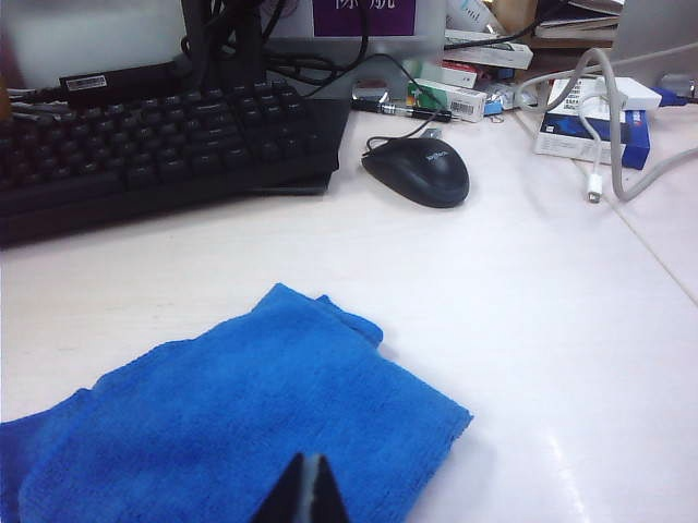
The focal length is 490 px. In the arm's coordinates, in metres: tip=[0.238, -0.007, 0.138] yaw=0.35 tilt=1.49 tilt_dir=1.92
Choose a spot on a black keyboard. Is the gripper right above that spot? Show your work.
Black keyboard: at (120, 160)
Going straight down, the gripper lands: below the image
Gap right in the image ≈ -0.179 m
Gap up in the image ≈ 0.305 m
Image right, in the arm's axes = (cos(yaw), sin(yaw)) = (cos(0.35), sin(0.35)) = (0.939, 0.343)
Image up, in the arm's axes = (-sin(yaw), cos(yaw)) = (-0.343, 0.939)
Move = gap right * image right + gap up * image up = -0.179 * (0.939, 0.343) + 0.305 * (-0.343, 0.939) = (-0.273, 0.225) m
Target = tip + move = (0.238, -0.007) + (-0.273, 0.225) = (-0.035, 0.218) m
Length of the move = sqrt((-0.273)^2 + 0.225^2) = 0.354 m
Lined up (within 0.02 m)? 0.354 >= 0.02, so no
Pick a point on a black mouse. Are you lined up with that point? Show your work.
Black mouse: at (422, 169)
Going straight down, the gripper lands: below the image
Gap right in the image ≈ 0.056 m
Gap up in the image ≈ 0.320 m
Image right, in the arm's axes = (cos(yaw), sin(yaw)) = (cos(0.35), sin(0.35)) = (0.939, 0.343)
Image up, in the arm's axes = (-sin(yaw), cos(yaw)) = (-0.343, 0.939)
Move = gap right * image right + gap up * image up = 0.056 * (0.939, 0.343) + 0.320 * (-0.343, 0.939) = (-0.057, 0.320) m
Target = tip + move = (0.238, -0.007) + (-0.057, 0.320) = (0.181, 0.313) m
Length of the move = sqrt((-0.057)^2 + 0.320^2) = 0.325 m
Lined up (within 0.02 m)? 0.325 >= 0.02, so no
